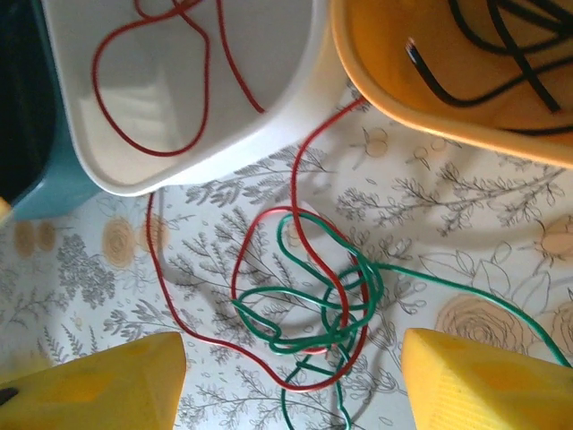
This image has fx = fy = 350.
(1) Which way, and how far, should the hand shift sideways to be centered on the teal bin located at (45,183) in centimetres? No need to be exact. Write numbers in words.
Solution: Left by fifteen centimetres.
(2) Determine if the end effector, advanced 30 centimetres along its pointing direction, would still be short of the teal bin.
Solution: No.
